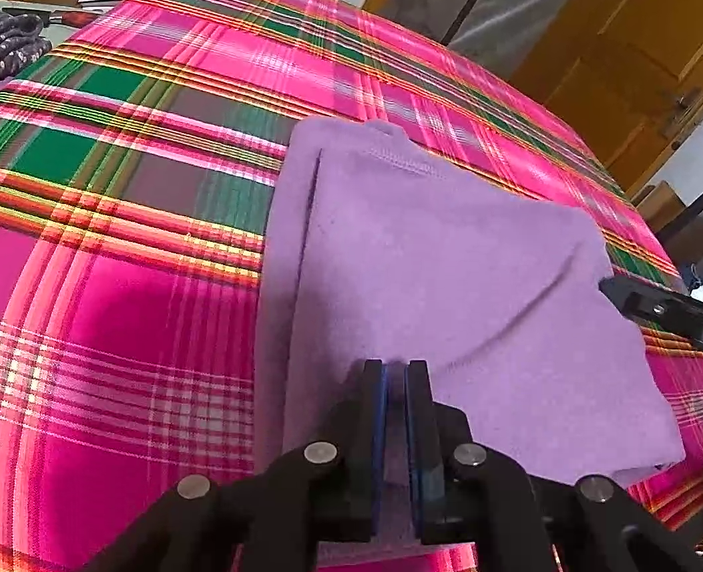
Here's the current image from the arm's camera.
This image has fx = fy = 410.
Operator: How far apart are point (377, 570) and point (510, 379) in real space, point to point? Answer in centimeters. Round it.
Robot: 9 cm
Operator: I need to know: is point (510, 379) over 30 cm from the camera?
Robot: no
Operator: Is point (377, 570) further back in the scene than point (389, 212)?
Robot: no
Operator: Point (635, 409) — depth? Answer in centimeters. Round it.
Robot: 16 cm
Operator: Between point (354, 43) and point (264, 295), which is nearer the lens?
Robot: point (264, 295)
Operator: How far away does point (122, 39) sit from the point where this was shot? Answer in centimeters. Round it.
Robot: 23 cm
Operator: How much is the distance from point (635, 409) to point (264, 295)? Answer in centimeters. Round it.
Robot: 18 cm
